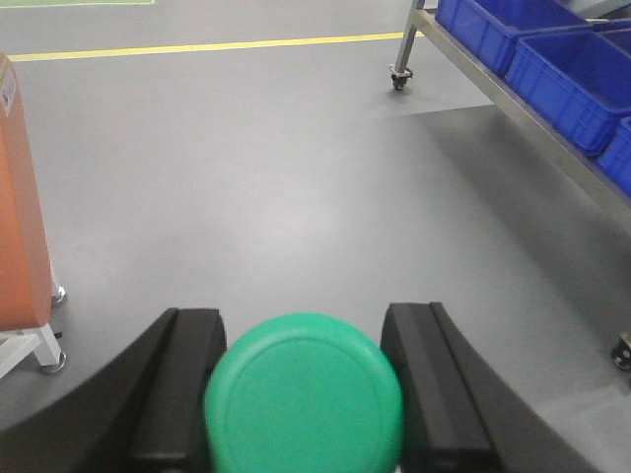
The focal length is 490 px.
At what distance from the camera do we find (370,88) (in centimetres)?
224.2

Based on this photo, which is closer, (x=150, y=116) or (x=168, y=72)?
(x=150, y=116)

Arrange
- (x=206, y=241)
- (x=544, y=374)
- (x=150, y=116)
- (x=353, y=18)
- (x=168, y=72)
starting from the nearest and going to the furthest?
(x=544, y=374) < (x=206, y=241) < (x=150, y=116) < (x=168, y=72) < (x=353, y=18)

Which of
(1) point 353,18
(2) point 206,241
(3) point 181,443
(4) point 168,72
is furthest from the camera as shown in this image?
(1) point 353,18

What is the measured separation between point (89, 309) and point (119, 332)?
0.115 meters

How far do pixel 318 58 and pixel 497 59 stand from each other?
96.0 cm

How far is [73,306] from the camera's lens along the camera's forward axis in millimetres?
1317

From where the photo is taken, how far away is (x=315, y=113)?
6.739 feet

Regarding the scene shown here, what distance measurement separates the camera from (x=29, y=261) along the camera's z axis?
0.772 meters

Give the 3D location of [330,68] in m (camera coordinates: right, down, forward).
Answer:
(0.128, -0.706, 2.322)

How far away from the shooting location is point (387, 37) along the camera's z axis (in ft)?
8.548

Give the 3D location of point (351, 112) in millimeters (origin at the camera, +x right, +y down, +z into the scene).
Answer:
(204, -446, 2092)

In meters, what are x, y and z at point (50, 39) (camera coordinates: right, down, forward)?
(-1.137, -0.794, 2.202)

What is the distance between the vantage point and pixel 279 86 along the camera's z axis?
2167mm

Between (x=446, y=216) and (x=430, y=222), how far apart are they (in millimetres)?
72

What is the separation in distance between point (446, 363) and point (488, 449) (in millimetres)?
22

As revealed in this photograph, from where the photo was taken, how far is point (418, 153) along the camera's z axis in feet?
6.402

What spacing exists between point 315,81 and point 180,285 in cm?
123.4

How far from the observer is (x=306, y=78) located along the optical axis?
223.9 cm

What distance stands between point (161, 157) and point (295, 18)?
1.312 meters

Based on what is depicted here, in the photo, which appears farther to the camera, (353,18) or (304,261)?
(353,18)

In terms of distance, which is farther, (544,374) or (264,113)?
(264,113)

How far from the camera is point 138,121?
6.178 feet
